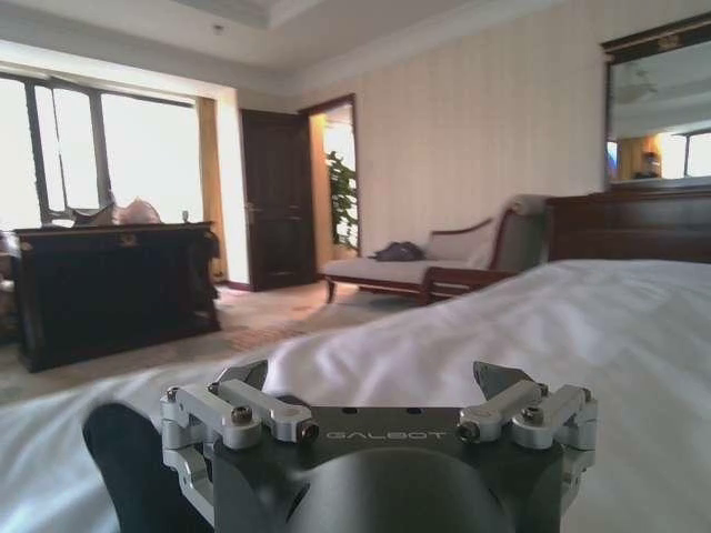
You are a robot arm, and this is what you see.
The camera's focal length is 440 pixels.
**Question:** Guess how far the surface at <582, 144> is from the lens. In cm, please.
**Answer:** 306.9 cm

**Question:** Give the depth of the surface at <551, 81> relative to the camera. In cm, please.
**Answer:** 316.8 cm

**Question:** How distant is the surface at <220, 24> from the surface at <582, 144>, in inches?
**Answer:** 122.4 in

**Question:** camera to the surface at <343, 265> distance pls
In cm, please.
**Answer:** 393.6 cm

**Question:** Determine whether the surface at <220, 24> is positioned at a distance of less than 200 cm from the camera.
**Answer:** no

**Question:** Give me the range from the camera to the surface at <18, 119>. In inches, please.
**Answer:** 150.9 in

